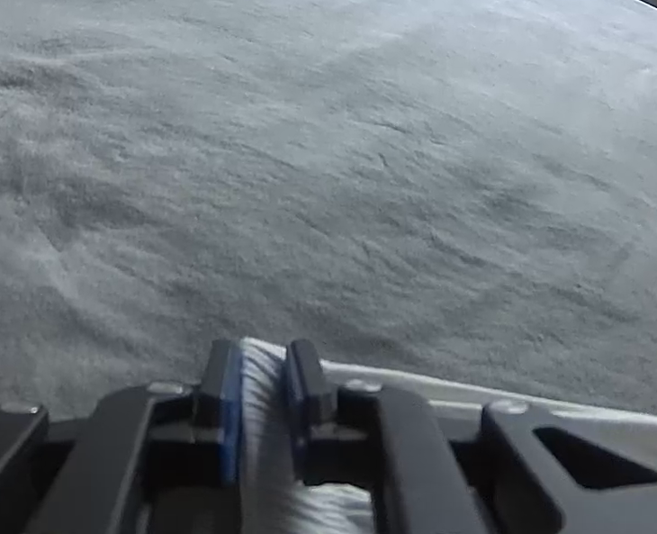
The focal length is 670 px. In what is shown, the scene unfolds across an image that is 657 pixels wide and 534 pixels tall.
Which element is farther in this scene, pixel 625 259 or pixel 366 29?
pixel 366 29

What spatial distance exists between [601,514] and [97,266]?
0.153 m

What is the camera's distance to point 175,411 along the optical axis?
10.0 cm

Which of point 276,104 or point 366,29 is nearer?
point 276,104

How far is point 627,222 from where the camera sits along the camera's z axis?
0.302 m

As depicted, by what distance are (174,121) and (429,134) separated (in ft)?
0.415

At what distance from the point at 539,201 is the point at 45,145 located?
0.210 metres

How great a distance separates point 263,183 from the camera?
0.242 metres

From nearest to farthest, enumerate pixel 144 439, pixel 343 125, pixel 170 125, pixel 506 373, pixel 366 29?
pixel 144 439 → pixel 506 373 → pixel 170 125 → pixel 343 125 → pixel 366 29

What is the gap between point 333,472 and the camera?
10.4cm

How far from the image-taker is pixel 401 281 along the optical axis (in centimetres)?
21.8

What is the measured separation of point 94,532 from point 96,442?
2.1 cm

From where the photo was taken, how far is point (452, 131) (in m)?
0.331

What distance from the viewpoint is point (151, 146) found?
24.3 cm

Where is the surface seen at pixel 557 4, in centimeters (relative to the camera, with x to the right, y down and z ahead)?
(30.3, -32.9, 78.7)

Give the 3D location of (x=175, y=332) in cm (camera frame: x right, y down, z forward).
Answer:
(-3.9, 1.7, 17.1)

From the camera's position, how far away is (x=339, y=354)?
18.2 centimetres

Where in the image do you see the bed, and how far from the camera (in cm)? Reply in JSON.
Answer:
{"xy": [265, 68], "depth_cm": 33.1}
